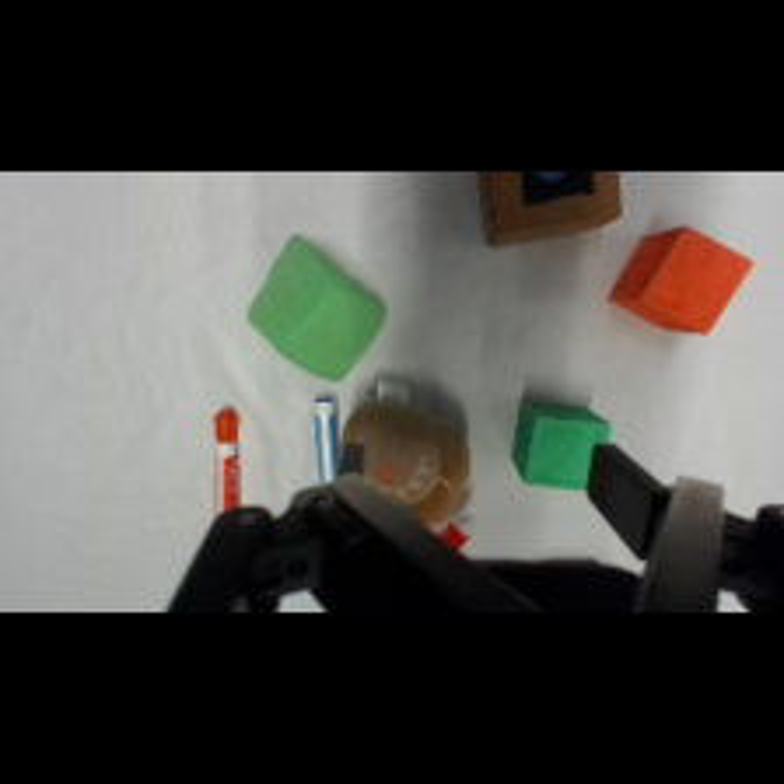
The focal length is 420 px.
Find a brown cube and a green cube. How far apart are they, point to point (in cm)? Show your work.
Brown cube: pixel (519, 204), depth ≈ 29.6 cm
Green cube: pixel (313, 313), depth ≈ 30.9 cm
Difference across the image ≈ 16.4 cm
Depth difference = 30.9 - 29.6 = 1.3 cm
Straight-line distance = √(difference across the image² + depth difference²) = √(16.4² + 1.3²) = 16.5 cm
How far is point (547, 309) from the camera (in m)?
0.345
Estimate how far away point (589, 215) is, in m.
0.295
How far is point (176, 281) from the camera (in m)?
0.355
